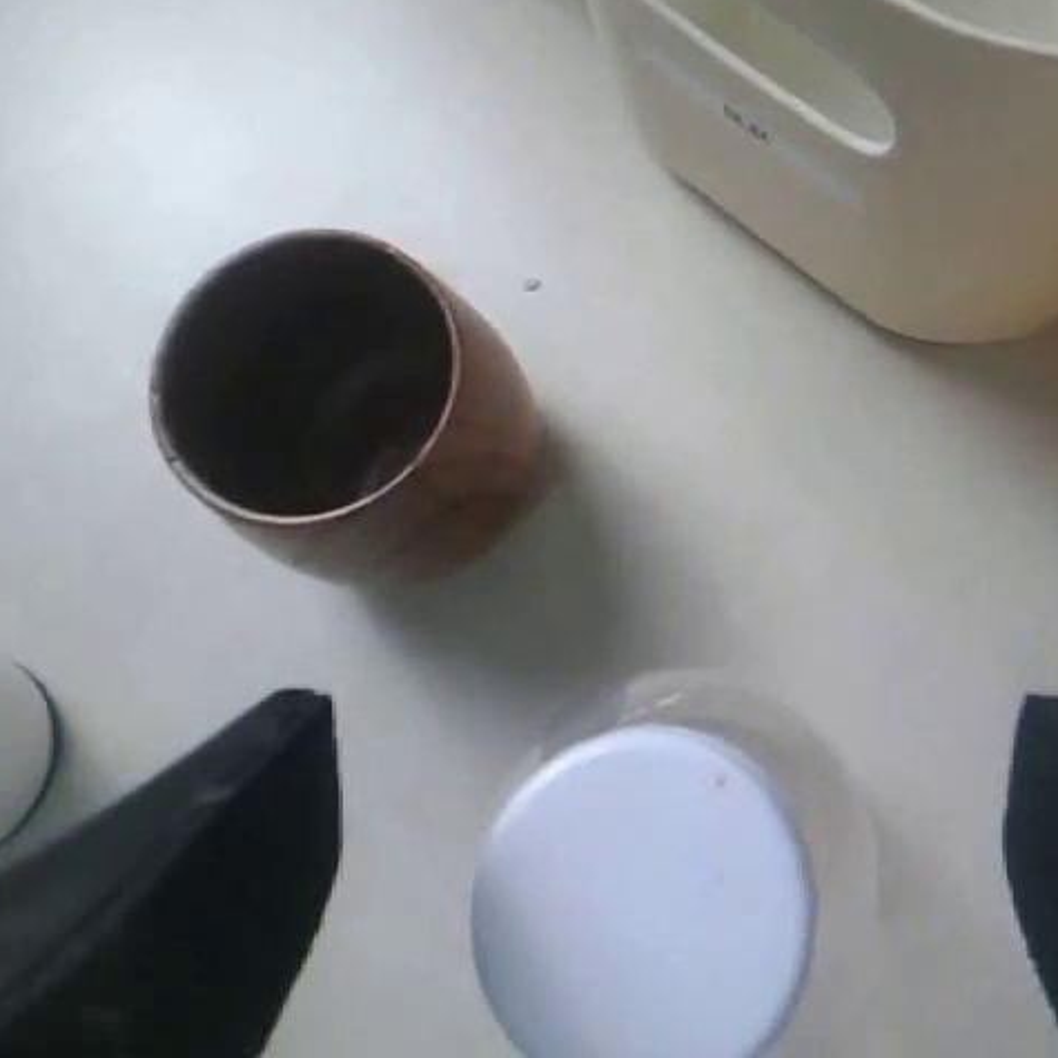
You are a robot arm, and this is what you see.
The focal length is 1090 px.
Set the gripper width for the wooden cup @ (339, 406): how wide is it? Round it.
9 centimetres.
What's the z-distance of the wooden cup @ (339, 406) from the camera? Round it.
28 centimetres.
